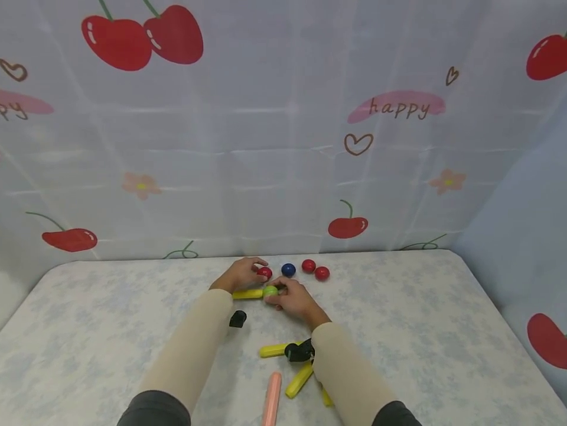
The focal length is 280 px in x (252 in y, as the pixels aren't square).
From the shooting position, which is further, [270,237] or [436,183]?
[270,237]

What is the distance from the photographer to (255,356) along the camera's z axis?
0.52m

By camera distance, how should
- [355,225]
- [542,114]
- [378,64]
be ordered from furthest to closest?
[355,225], [542,114], [378,64]

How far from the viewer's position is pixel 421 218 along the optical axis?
64.3 centimetres

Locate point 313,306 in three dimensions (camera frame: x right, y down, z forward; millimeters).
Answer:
(57, 193, 523)

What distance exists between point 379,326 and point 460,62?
1.755 ft

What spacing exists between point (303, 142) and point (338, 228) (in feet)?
0.86

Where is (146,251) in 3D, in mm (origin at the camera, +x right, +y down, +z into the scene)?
(-322, 101, 691)

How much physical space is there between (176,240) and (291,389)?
1.364 feet

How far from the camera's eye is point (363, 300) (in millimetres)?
605

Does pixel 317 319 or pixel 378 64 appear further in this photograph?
pixel 317 319

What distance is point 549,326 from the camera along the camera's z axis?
0.47 metres

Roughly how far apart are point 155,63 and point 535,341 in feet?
2.64

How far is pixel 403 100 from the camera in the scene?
1.447 feet

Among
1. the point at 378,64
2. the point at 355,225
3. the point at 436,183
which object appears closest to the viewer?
the point at 378,64

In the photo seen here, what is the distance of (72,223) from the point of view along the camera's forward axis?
2.066 ft

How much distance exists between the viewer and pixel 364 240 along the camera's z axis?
2.284ft

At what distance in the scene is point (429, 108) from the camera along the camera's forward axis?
0.45 metres

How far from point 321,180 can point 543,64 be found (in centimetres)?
39.6

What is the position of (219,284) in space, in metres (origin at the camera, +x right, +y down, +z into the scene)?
(-0.114, 0.143, 0.519)

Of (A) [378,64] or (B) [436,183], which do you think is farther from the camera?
(B) [436,183]

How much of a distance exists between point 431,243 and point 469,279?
123mm

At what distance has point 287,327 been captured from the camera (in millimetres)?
564
